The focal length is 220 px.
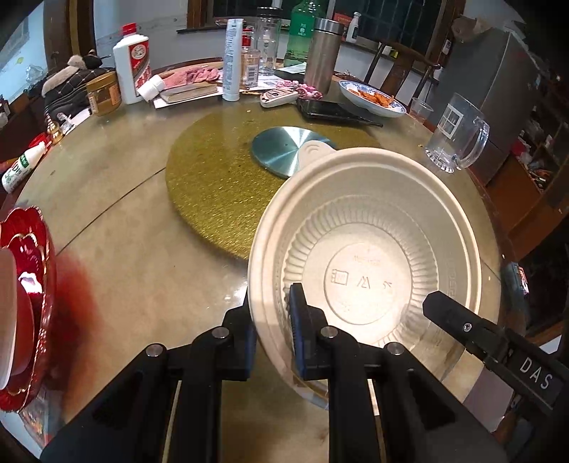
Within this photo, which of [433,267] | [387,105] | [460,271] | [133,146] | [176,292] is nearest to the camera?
[460,271]

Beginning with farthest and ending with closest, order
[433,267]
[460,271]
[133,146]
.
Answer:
1. [133,146]
2. [433,267]
3. [460,271]

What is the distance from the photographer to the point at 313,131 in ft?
1.026

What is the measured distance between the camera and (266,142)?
10.65 inches

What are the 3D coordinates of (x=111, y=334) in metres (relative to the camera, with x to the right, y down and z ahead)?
(-0.148, 0.092, 0.143)

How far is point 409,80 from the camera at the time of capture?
90.2 centimetres

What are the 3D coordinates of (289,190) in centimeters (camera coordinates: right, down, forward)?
(0.7, -2.1, 10.5)

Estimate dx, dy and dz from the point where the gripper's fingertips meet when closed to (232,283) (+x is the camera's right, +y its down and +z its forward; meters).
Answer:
(-0.037, 0.010, 0.061)

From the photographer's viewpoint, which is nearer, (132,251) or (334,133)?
(132,251)

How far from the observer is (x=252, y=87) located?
0.396m

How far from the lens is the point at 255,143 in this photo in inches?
10.53

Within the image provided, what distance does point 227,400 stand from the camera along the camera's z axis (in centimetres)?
13.4

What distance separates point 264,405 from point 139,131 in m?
0.431

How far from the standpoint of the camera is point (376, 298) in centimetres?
13.5

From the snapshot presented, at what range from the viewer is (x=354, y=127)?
1.142ft

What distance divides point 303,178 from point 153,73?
0.821m

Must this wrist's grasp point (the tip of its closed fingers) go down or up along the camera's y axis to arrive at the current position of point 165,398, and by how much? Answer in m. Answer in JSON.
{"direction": "down", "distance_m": 0.021}

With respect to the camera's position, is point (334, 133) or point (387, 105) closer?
point (334, 133)

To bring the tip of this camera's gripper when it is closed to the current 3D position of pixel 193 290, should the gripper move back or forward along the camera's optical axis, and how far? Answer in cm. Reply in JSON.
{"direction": "forward", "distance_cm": 5.2}

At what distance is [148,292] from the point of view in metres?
0.173

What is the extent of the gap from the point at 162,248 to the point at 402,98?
147.2cm

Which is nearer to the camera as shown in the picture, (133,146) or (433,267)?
(433,267)

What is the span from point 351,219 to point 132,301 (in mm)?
200

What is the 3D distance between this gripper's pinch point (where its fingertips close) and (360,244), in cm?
6.8

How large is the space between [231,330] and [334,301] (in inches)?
2.99

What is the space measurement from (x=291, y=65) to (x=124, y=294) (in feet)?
2.444

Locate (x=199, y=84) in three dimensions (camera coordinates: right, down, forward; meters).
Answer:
(-0.157, -0.313, 0.364)
